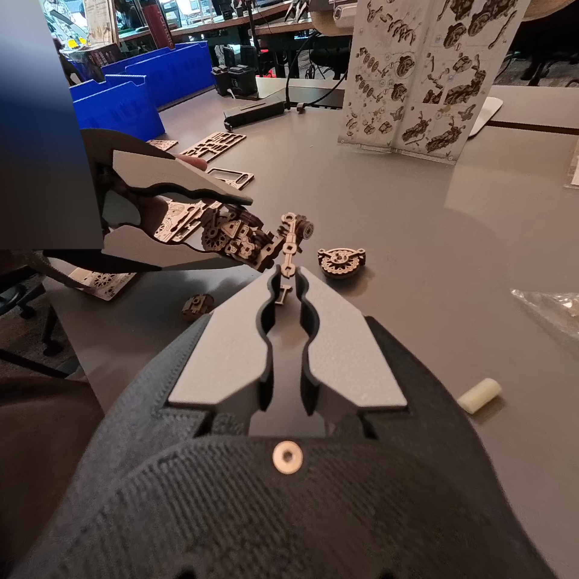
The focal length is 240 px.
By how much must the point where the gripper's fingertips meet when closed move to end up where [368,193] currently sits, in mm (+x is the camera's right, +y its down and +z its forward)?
(100, -106, 153)

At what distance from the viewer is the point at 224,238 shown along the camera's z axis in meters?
0.207

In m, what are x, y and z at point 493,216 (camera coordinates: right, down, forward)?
(0.208, -0.074, 0.248)

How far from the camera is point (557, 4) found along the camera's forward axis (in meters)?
0.227

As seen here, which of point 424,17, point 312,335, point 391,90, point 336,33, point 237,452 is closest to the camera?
point 237,452

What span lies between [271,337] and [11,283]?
32.5 centimetres

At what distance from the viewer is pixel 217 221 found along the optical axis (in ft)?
0.707

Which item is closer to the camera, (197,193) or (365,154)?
(197,193)

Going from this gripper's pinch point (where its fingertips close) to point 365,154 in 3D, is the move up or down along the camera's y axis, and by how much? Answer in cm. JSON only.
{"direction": "up", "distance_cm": 19.1}

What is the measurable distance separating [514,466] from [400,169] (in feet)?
1.073

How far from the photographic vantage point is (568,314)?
17.6cm

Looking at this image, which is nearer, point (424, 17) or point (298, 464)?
point (298, 464)

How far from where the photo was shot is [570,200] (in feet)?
0.801

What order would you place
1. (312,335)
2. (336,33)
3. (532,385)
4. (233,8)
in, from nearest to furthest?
(312,335), (532,385), (336,33), (233,8)

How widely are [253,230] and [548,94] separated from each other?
22.10 inches

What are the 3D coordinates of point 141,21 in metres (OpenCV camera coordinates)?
(-2.047, -3.719, 3.368)

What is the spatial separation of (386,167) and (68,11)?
555.6 centimetres

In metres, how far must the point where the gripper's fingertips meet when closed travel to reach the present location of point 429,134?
0.312

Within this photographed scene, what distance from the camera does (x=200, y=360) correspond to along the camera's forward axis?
0.076 m

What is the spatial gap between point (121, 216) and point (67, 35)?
5.314 metres

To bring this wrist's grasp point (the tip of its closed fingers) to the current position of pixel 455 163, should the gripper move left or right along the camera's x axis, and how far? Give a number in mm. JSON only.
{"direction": "right", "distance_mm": 215}

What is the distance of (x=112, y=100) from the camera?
481 millimetres

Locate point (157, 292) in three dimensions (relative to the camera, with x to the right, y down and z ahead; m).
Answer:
(-0.139, 0.003, 0.256)

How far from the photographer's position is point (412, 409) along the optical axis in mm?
63

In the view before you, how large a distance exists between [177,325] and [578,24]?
2.281 metres

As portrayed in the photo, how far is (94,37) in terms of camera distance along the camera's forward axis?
3.213 feet

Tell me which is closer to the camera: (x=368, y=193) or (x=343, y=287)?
(x=343, y=287)
